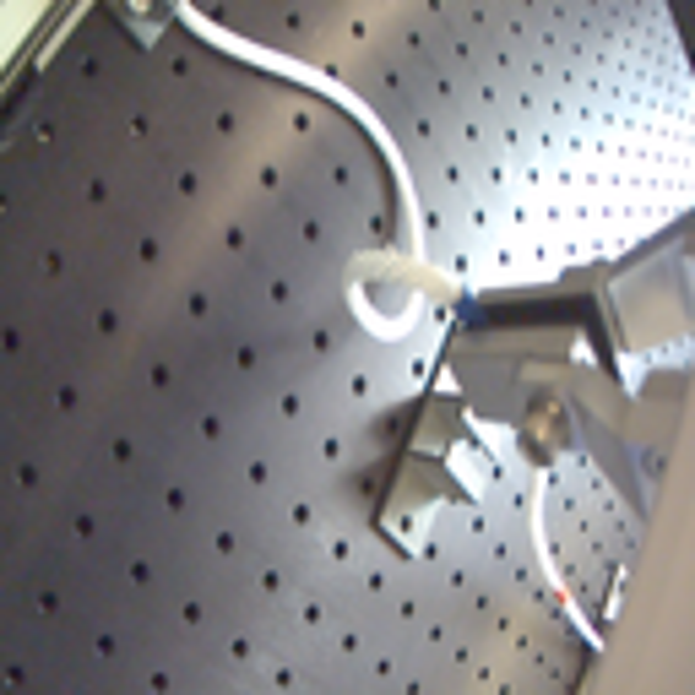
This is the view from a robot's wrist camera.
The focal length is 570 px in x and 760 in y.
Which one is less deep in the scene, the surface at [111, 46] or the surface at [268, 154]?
the surface at [111, 46]
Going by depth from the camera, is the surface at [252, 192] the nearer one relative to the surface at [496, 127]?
yes
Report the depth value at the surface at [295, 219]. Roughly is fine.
0.23 meters
